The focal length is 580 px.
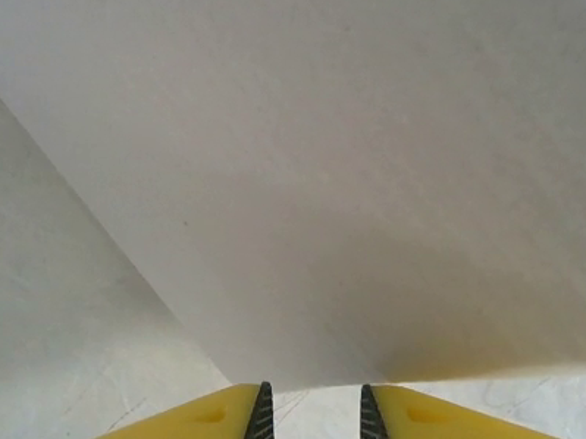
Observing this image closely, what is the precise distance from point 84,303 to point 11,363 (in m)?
0.024

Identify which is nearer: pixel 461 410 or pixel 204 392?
pixel 461 410

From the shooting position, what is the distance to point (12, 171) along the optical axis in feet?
0.552

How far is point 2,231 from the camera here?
165mm

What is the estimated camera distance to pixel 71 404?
16.3 cm

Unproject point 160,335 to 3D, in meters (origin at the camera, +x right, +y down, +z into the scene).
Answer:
(-0.039, 0.034, 0.172)

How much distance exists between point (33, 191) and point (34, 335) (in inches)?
1.61

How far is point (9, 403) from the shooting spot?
15.9 cm

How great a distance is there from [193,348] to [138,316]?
0.061ft

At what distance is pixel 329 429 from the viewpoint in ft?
0.590

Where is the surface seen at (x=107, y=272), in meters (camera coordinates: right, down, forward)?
(-0.054, 0.015, 0.171)

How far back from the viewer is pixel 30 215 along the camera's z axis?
0.168m

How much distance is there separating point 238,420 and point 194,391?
0.329 feet

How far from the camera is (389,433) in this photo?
0.074m

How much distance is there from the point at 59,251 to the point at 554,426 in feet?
0.571

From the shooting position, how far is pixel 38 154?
17.1 centimetres

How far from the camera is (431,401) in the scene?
0.081m

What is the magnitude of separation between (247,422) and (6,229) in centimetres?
11.8

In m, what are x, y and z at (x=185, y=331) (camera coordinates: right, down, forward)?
(-0.032, 0.033, 0.174)
